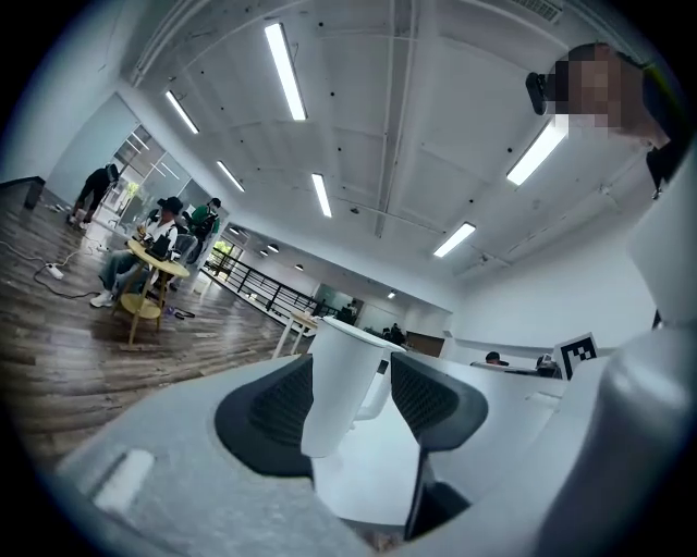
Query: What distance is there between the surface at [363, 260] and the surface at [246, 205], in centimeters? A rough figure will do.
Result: 453 centimeters.
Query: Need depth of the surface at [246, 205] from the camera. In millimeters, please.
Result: 4953 millimeters.
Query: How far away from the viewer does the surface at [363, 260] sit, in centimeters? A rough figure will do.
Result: 436 centimeters.
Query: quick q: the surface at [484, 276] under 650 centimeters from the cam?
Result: Yes.
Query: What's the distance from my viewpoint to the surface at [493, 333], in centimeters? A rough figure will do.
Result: 238 centimeters.
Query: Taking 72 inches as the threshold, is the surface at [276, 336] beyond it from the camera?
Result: Yes.
